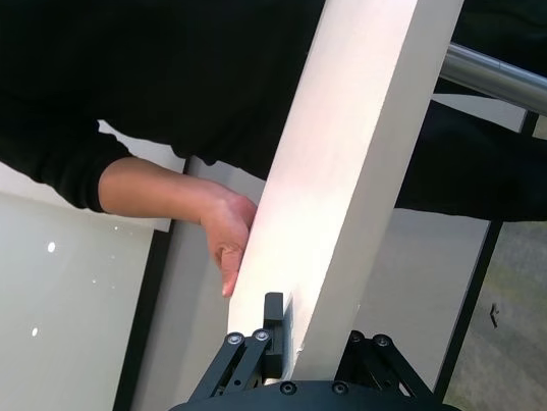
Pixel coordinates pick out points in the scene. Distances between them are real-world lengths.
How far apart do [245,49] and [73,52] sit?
19.8 centimetres

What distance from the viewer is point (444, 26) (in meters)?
0.132

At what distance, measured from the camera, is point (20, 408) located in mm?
1158

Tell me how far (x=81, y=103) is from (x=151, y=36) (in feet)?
0.444

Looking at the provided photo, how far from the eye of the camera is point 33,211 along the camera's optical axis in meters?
1.084

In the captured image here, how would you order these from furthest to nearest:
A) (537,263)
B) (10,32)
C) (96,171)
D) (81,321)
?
(81,321), (537,263), (96,171), (10,32)

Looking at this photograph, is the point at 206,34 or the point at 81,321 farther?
the point at 81,321

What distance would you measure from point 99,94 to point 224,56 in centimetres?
16.5

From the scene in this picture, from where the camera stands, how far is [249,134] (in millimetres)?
558

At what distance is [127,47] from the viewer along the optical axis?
46.7cm

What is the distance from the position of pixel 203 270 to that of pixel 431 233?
761 millimetres

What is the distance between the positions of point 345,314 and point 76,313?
3.916 ft

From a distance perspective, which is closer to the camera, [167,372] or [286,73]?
[286,73]

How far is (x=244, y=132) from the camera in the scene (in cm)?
55.5

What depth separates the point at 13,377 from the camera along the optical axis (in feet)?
3.745

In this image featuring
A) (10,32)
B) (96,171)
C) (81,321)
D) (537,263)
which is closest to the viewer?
(10,32)

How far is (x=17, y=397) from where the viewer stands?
115.2 centimetres

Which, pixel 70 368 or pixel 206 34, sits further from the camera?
pixel 70 368

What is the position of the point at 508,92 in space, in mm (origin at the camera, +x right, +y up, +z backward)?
(188, 90, -312)

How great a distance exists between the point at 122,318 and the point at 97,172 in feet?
2.537

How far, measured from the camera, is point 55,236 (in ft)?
3.624

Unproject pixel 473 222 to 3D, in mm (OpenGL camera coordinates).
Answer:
(635, -55, -1250)

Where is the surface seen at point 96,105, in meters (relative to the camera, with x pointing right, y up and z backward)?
(-0.229, 0.129, -0.519)
